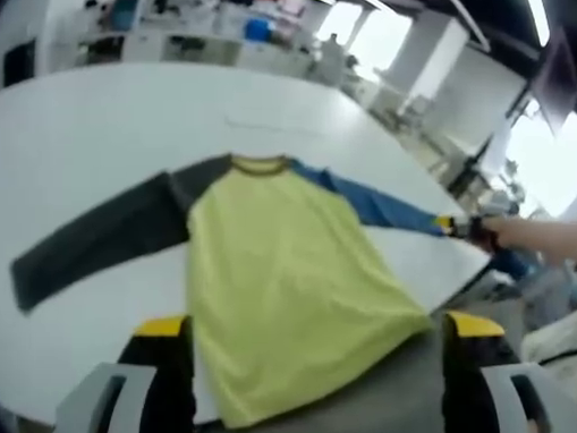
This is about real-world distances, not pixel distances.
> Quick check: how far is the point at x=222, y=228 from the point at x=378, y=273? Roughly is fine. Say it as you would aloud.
Two hundred fifty millimetres.
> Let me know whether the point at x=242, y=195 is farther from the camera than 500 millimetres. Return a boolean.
False
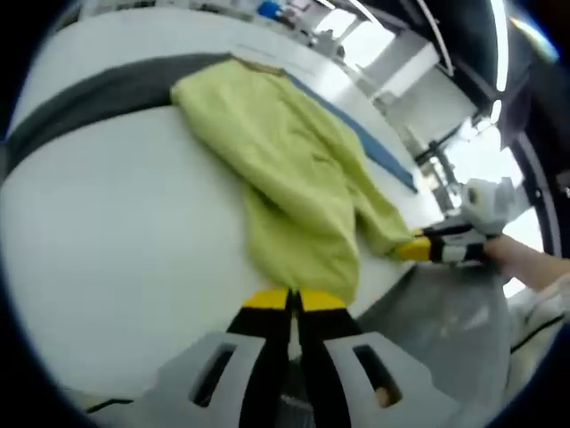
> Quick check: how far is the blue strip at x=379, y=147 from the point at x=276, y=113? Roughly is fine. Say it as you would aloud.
Three hundred ten millimetres.
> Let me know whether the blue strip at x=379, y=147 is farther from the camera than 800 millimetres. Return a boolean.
False
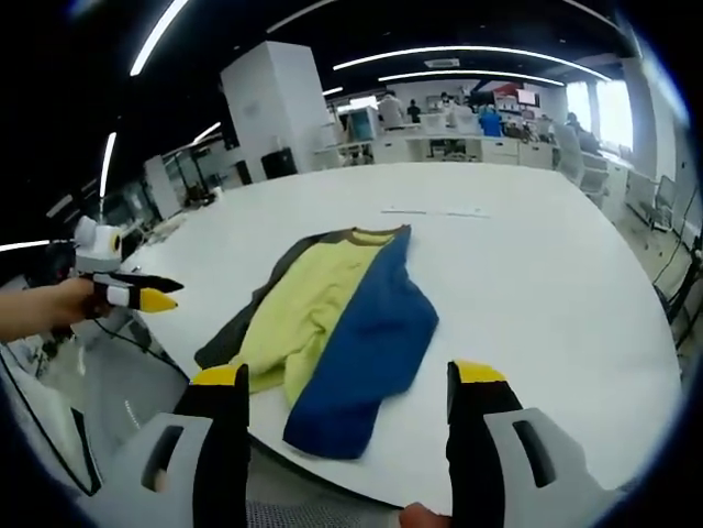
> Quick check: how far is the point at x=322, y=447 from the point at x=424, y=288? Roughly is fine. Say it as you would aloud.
Two hundred sixty-four millimetres.
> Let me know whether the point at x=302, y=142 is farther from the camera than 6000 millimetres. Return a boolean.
False
